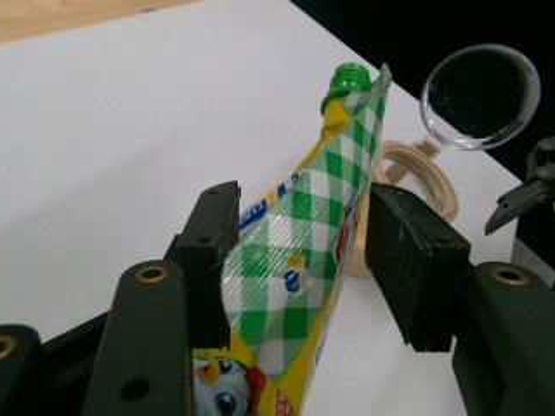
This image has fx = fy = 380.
Query: Which is closer: the spot at column 489, row 328, the spot at column 13, row 305?
Result: The spot at column 489, row 328 sits closer.
Query: Can you tell how far the spot at column 78, row 59 is from the camera? Roughly is fine.
Result: Looks like 34 centimeters.
Query: How far apart are the spot at column 134, row 314 and the spot at column 255, row 66 in real space, point to point? Roughly is fine.
Result: That's roughly 44 centimeters.
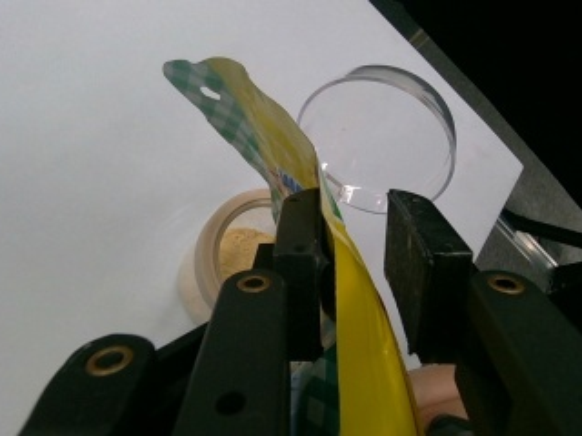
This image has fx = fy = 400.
Query: Which is closer: the spot at column 91, row 404, the spot at column 279, row 48?
Result: The spot at column 91, row 404 sits closer.
Query: Can you tell how far the spot at column 50, row 140 is from the camera? Roughly is fine.
Result: Looks like 28 centimeters.
Query: How far apart are the spot at column 91, row 404 and the spot at column 157, row 120 in real space, point to point? Roughly is fine.
Result: That's roughly 29 centimeters.
